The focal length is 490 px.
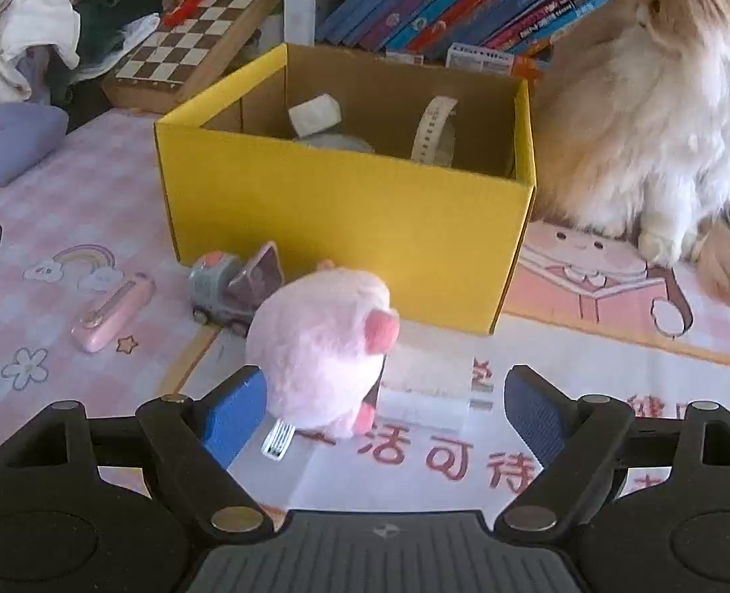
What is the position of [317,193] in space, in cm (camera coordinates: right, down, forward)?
(-2.8, -6.0, 28.6)

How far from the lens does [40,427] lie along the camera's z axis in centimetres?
7.4

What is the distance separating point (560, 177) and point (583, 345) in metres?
0.16

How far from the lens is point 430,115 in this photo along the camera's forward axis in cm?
40.4

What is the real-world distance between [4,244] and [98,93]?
0.990ft

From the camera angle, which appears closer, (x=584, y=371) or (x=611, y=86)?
(x=584, y=371)

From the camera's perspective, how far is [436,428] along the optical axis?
0.28 m

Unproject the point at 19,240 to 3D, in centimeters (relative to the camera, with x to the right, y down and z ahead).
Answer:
(-31.6, -4.4, 37.5)

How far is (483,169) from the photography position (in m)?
0.47

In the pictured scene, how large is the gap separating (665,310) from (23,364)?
488 mm

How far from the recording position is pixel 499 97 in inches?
16.40

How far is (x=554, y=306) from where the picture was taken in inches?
14.07

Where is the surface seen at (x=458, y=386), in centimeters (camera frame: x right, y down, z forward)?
(5.1, 5.0, 26.8)

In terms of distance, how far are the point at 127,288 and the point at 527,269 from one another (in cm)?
30.5

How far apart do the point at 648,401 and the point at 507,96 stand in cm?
28.8

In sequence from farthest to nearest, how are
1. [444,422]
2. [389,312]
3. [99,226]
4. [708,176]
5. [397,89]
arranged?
[397,89] → [99,226] → [708,176] → [444,422] → [389,312]

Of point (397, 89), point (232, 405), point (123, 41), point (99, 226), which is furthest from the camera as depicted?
point (123, 41)

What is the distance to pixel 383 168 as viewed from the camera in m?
0.27

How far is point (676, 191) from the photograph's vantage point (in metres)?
0.37

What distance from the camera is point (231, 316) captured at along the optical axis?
1.022 feet

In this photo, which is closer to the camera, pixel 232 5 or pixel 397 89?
pixel 397 89

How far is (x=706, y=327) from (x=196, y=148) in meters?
0.41
